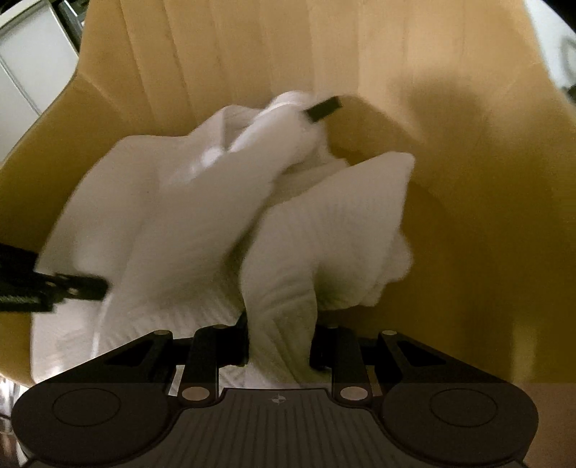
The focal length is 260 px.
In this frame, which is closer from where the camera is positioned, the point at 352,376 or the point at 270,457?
the point at 270,457

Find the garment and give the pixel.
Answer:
(202,202)

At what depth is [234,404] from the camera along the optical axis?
0.169 ft

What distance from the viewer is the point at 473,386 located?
49mm

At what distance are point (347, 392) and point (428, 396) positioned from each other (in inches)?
0.82

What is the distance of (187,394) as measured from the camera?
5.2 cm

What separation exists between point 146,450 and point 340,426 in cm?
3.9

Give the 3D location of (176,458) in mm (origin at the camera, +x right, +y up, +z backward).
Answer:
(-18, -39, -36)

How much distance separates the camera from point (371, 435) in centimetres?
4.2

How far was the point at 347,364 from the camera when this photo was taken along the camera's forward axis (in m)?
0.065

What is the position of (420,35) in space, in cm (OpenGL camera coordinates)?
(7.1, 10.3, -8.7)

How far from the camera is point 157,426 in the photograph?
1.68 inches

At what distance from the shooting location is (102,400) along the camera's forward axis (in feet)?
0.150

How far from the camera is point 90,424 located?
0.124 feet
